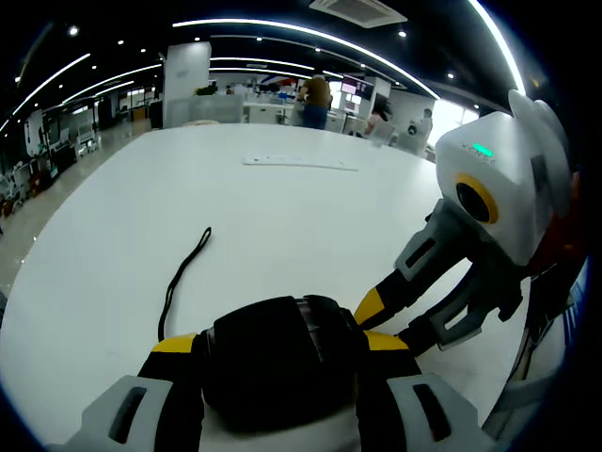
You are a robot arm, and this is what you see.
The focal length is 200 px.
The estimated distance from the tape measure near column 277, row 362 to the point at column 300, row 107 is 336.6 centimeters.
Of the two, the tape measure near column 277, row 362 and the point at column 228, row 124, the one nearest the camera is the tape measure near column 277, row 362.
The scene depth at the point at column 122, row 172 is 33.1 centimeters.
The camera is separated from the point at column 221, row 236 by 22.4 centimeters.
Comparing the point at column 150, row 172 with the point at column 229, row 230, the nearer to the camera is the point at column 229, row 230.
